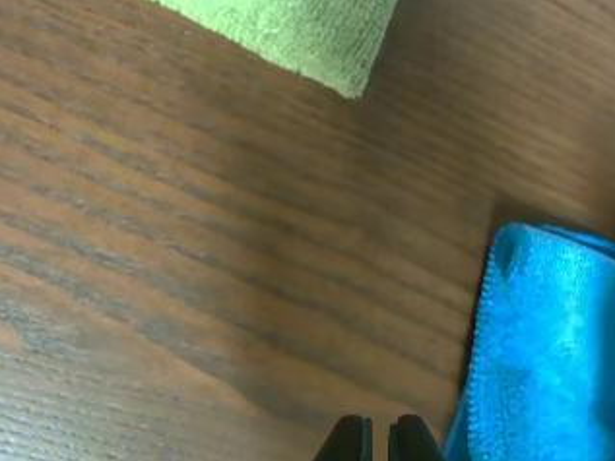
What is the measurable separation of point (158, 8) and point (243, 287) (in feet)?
0.325

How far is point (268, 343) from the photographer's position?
0.702ft

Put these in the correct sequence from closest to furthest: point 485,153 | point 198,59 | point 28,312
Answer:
point 28,312
point 198,59
point 485,153

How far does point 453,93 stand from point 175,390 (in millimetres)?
147

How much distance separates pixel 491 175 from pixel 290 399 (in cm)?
11.3

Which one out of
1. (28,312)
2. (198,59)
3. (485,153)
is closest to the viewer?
(28,312)

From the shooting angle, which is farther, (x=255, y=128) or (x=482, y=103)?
(x=482, y=103)

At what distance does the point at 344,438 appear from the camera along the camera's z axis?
8.4 centimetres

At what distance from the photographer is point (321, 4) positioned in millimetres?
205

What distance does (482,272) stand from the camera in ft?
0.768

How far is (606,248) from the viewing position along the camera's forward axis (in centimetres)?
24.3

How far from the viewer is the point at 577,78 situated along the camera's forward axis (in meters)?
0.254

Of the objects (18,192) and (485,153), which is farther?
(485,153)

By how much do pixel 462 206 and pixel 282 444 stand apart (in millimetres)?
107

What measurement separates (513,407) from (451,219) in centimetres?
7.1

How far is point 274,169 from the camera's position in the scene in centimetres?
22.1

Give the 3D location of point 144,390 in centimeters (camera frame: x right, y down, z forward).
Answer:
(-5.0, 5.0, 20.4)

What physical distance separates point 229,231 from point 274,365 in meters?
0.047

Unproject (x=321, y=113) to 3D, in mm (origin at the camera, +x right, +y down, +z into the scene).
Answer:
(5, -42, 227)

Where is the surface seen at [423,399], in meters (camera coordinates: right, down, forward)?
(0.042, 0.061, 0.224)

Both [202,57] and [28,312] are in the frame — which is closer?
[28,312]

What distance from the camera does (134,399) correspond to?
203mm

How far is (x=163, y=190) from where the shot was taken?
21.2 centimetres
